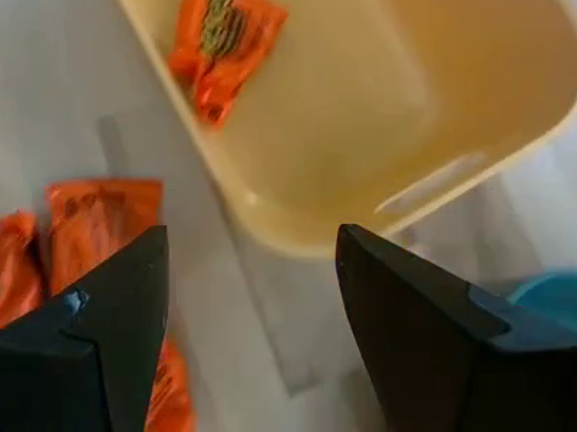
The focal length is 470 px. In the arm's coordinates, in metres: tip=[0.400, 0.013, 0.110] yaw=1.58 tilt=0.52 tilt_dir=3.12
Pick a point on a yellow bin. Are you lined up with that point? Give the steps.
Yellow bin: pixel (454, 73)
Going straight down, the gripper lands at: (239, 249)
Error right in the picture ≈ 0.101 m
Error up in the picture ≈ 0.081 m
Picture right, in the arm's axes = (cos(yaw), sin(yaw)) = (cos(1.58), sin(1.58)) = (-0.009, 1.000)
Picture up, in the arm's axes = (-sin(yaw), cos(yaw)) = (-1.000, -0.009)
Move = error right × picture right + error up × picture up = 0.101 × (-0.009, 1.000) + 0.081 × (-1.000, -0.009) = (-0.082, 0.100) m
New position = tip + move = (0.400, 0.013) + (-0.082, 0.100) = (0.318, 0.113) m
Length of the move = √((-0.082)² + 0.100²) = 0.129 m
Lined up (within 0.02 m)? 0.129 ≥ 0.02, so no
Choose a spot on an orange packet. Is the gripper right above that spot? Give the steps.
Orange packet: pixel (221, 38)
Going straight down, the gripper lands at: (239, 249)
Error right in the picture ≈ -0.009 m
Error up in the picture ≈ 0.096 m
Picture right, in the arm's axes = (cos(yaw), sin(yaw)) = (cos(1.58), sin(1.58)) = (-0.009, 1.000)
Picture up, in the arm's axes = (-sin(yaw), cos(yaw)) = (-1.000, -0.009)
Move = error right × picture right + error up × picture up = -0.009 × (-0.009, 1.000) + 0.096 × (-1.000, -0.009) = (-0.096, -0.010) m
New position = tip + move = (0.400, 0.013) + (-0.096, -0.010) = (0.304, 0.003) m
Length of the move = √((-0.096)² + (-0.010)²) = 0.097 m
Lined up (within 0.02 m)? 0.097 ≥ 0.02, so no
